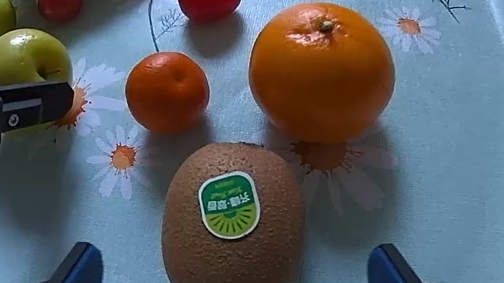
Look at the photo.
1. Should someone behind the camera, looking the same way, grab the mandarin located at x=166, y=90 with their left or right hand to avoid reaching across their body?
left
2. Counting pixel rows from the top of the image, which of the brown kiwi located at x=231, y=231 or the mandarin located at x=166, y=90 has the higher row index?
the brown kiwi
